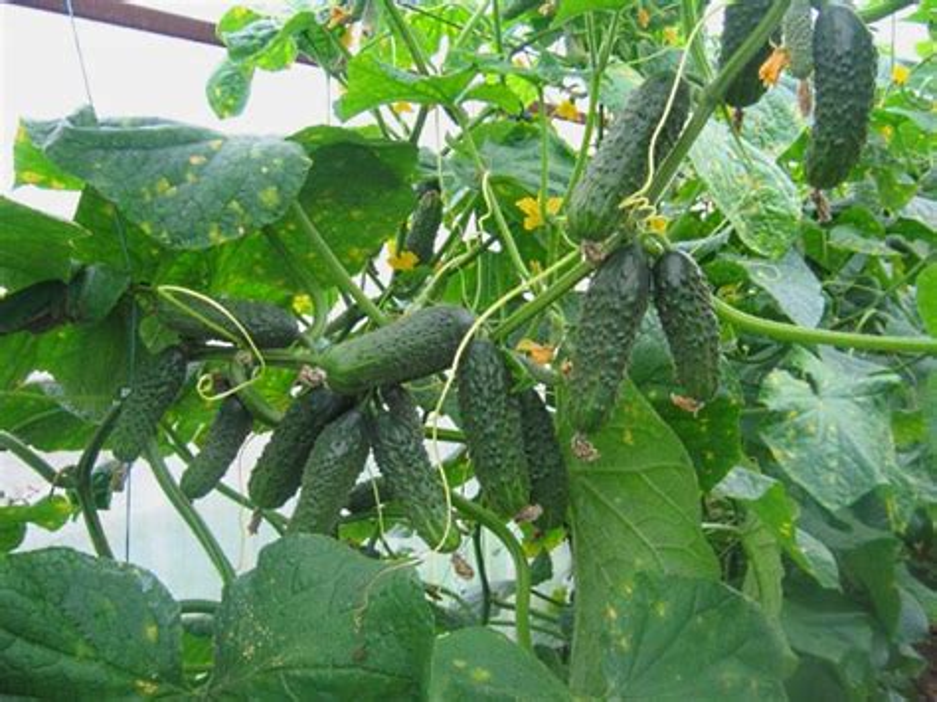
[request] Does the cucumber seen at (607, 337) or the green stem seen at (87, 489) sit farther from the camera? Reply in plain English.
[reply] Ranking the cucumber seen at (607, 337) and the green stem seen at (87, 489) by depth, the farther comes out as the green stem.
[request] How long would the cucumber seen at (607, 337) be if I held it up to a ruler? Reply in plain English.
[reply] The object referred to as the cucumber seen at (607, 337) is roughly 8.7 cm long.
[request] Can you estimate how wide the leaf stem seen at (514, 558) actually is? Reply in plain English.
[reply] For the leaf stem seen at (514, 558), the width is 0.7 cm.
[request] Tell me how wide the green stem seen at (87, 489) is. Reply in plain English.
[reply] The real-world width of the green stem seen at (87, 489) is close to 0.7 cm.
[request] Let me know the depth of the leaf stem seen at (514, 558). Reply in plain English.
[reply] The distance between the camera and the leaf stem seen at (514, 558) comes out to 95.5 cm.
